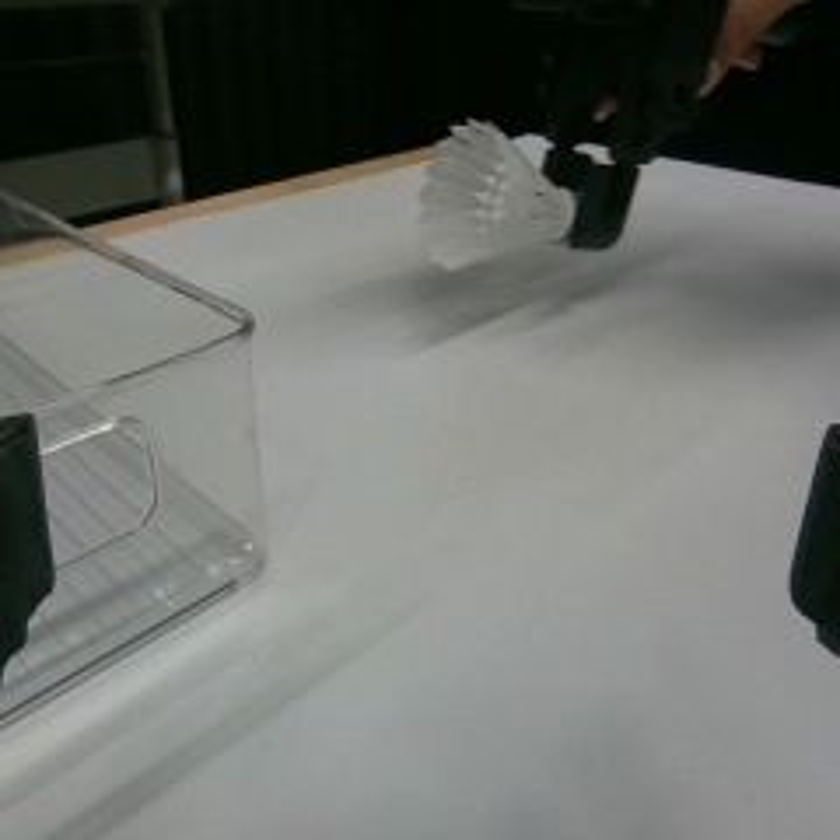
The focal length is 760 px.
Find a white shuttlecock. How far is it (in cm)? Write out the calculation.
Position in the image: (495, 211)
Opposite edges: (474, 123), (506, 248)
Span in pixels = √((506 - 474)² + (248 - 123)²) = 129 px
Real span ≈ 5.5 cm
Depth = focal length × real span / span in pixels = 760 × 5.5 / 129 = 32.4 cm
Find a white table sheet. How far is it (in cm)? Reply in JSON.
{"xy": [512, 659], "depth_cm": 19.8}
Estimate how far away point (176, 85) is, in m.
2.140
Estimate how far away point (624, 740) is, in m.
0.177
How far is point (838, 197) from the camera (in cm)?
55.3
